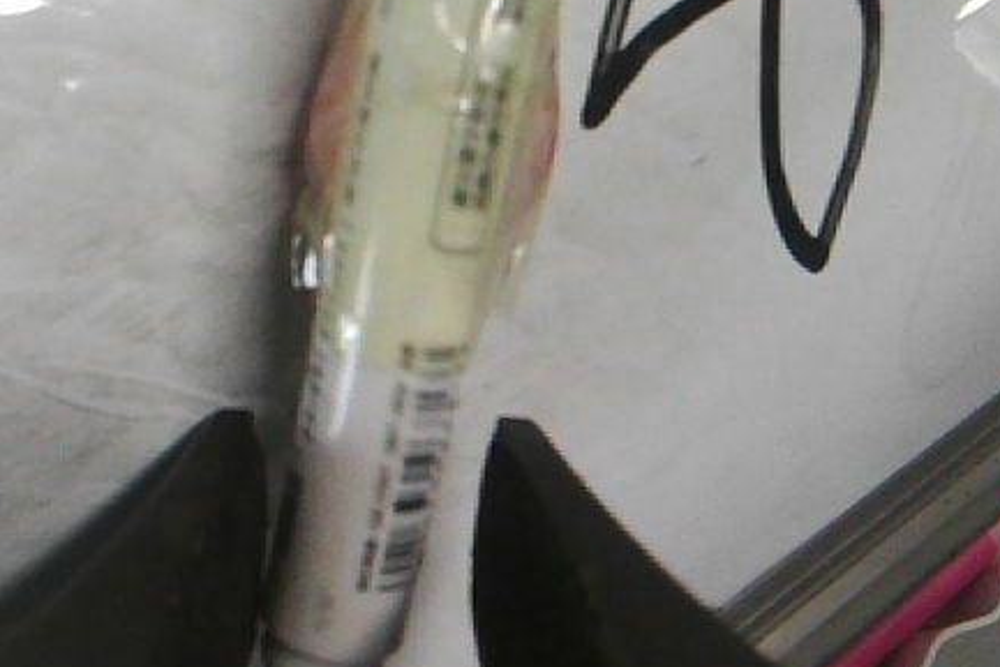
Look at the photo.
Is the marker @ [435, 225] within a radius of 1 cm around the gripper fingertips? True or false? false
